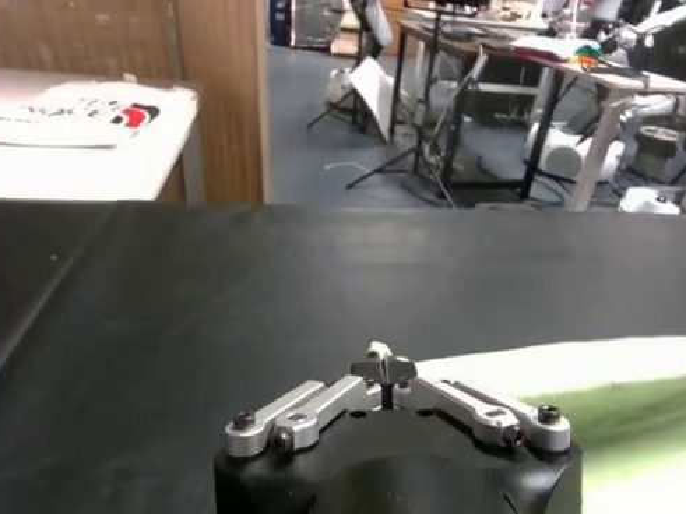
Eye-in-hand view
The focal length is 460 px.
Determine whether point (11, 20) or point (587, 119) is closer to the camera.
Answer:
Looks like point (11, 20).
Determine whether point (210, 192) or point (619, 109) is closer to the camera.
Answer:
Looks like point (210, 192).
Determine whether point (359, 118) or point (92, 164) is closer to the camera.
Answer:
Looks like point (92, 164).
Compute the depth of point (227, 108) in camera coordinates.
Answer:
Its depth is about 102 centimeters.
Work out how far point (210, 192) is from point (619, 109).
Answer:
I get 147 centimeters.
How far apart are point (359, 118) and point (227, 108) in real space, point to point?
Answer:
About 269 centimeters apart.
